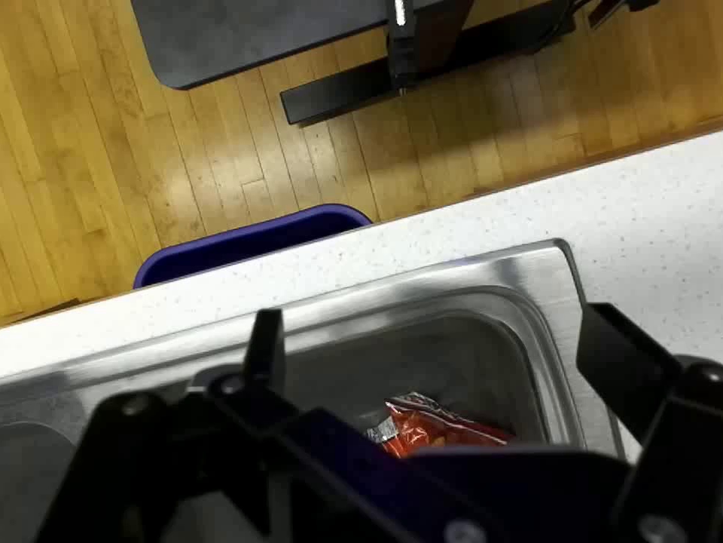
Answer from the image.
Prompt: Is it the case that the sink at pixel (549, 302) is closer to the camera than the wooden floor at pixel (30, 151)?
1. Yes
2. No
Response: 1.

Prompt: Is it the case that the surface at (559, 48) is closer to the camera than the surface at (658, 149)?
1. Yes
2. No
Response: 2.

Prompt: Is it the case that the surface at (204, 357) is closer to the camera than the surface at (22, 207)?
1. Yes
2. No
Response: 1.

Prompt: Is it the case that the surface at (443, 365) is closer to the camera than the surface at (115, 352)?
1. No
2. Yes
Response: 1.

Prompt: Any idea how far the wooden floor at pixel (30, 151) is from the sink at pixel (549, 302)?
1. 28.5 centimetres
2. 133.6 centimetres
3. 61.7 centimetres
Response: 2.

